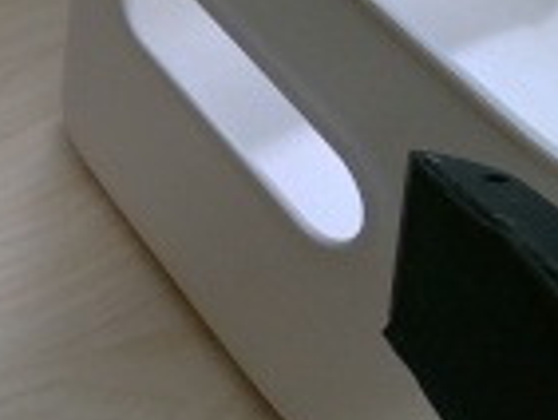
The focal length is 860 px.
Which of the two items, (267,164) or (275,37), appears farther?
(267,164)

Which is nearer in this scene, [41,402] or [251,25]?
[251,25]

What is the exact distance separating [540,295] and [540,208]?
0.55 inches

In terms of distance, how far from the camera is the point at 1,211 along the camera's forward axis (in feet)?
0.895

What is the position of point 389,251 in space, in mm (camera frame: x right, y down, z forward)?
(21, 8, 181)

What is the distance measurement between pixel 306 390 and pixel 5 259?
0.102m

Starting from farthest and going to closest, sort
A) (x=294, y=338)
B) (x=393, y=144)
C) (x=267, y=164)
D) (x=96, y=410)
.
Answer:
1. (x=267, y=164)
2. (x=96, y=410)
3. (x=294, y=338)
4. (x=393, y=144)

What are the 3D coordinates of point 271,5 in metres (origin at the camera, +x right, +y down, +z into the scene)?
(-0.002, -0.041, 0.173)

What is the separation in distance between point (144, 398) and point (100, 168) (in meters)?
0.073

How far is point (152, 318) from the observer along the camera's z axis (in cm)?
27.0

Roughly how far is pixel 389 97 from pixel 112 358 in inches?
5.39

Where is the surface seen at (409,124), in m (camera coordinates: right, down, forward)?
(0.022, -0.015, 0.160)

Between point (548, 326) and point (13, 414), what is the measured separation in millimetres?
194

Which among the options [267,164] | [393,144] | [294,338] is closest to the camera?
[393,144]

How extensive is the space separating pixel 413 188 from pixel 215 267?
0.144m

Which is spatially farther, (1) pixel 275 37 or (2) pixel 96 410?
(2) pixel 96 410

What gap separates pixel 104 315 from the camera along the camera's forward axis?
0.869 ft

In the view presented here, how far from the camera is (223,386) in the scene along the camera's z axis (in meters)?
0.265

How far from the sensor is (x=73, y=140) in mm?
283

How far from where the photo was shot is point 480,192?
9.4cm

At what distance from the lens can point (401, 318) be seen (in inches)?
4.11

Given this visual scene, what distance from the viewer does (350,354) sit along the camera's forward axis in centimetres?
21.3

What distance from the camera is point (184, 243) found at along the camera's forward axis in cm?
24.9
